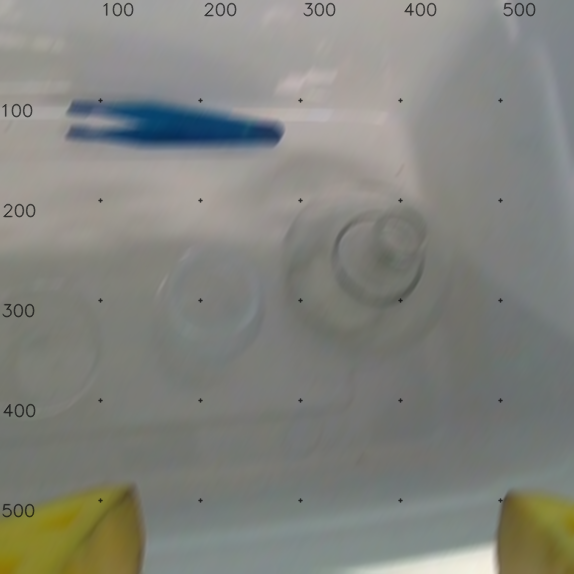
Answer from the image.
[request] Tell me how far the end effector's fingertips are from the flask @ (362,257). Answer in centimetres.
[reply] 18.0 cm
